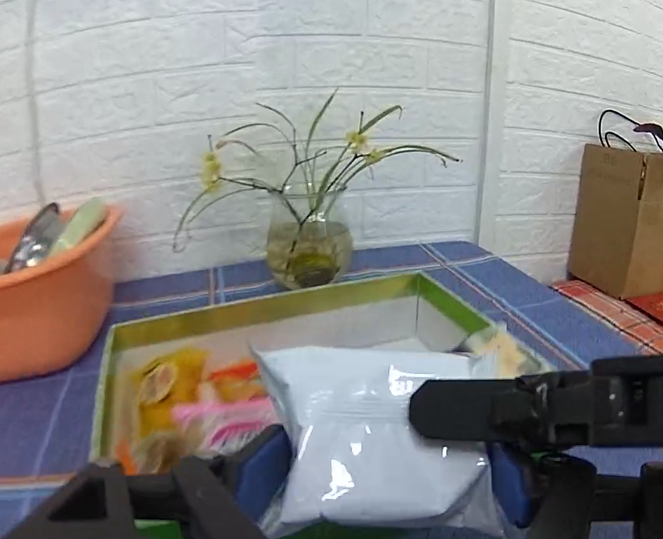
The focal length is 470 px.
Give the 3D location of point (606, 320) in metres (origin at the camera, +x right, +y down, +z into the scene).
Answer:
(0.411, 0.071, 0.616)

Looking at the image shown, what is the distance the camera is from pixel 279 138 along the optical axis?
0.610 m

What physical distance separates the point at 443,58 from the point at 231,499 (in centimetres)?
67.1

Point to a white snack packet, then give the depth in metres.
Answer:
[385,443], 0.122 metres

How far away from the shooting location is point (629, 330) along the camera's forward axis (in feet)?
1.894

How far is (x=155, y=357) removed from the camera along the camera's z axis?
35.2 cm

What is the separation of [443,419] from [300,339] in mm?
289

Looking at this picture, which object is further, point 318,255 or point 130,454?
point 318,255

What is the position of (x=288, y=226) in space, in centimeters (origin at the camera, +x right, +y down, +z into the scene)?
(-5.1, -5.1, 55.5)

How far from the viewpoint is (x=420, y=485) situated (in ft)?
0.369

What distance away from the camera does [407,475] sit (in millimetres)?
115

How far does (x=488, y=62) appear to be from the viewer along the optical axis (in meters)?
0.635

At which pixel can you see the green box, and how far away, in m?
(266, 314), 0.380 m

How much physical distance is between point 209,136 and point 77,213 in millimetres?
232

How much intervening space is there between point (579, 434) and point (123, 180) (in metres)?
0.621

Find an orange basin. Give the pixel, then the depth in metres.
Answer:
(7, 317), 0.349 metres

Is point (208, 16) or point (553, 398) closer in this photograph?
point (553, 398)

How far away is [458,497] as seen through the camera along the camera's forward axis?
0.109m

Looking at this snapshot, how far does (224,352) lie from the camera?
0.376 meters

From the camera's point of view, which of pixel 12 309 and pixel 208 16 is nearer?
pixel 12 309
